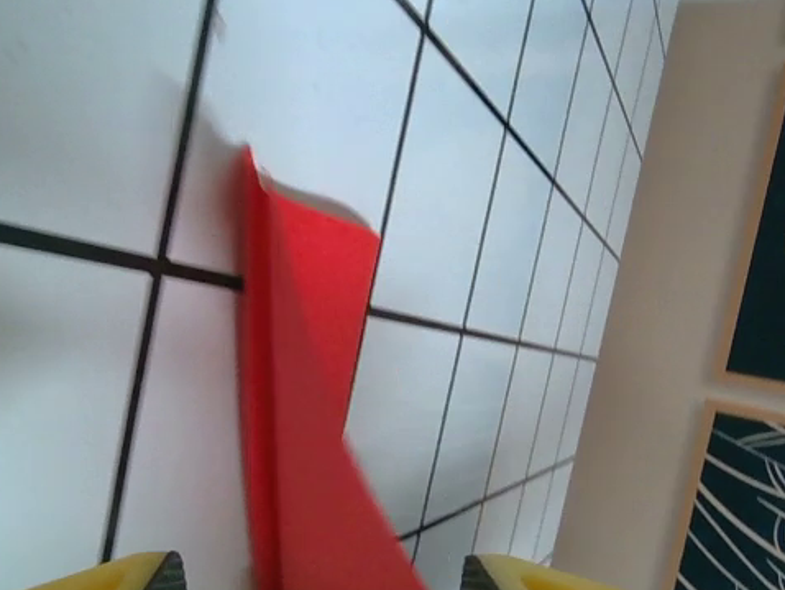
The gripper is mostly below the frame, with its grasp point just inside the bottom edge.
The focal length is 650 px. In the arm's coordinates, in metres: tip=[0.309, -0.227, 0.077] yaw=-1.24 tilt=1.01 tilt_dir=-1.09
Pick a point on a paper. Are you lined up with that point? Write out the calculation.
Paper: pixel (309, 375)
Spot straight below the gripper: (33, 456)
Error right in the image ≈ 0.066 m
Error up in the image ≈ -0.001 m
Image right, in the arm's axes = (cos(yaw), sin(yaw)) = (cos(-1.24), sin(-1.24)) = (0.325, -0.946)
Image up, in the arm's axes = (-sin(yaw), cos(yaw)) = (0.946, 0.325)
Move = error right * image right + error up * image up = 0.066 * (0.325, -0.946) + (-0.001) * (0.946, 0.325) = (0.021, -0.063) m
New position = tip + move = (0.309, -0.227) + (0.021, -0.063) = (0.330, -0.290) m
Distance to move = sqrt(0.021^2 + (-0.063)^2) = 0.066 m
Lined up (within 0.02 m)? 0.066 >= 0.02, so no
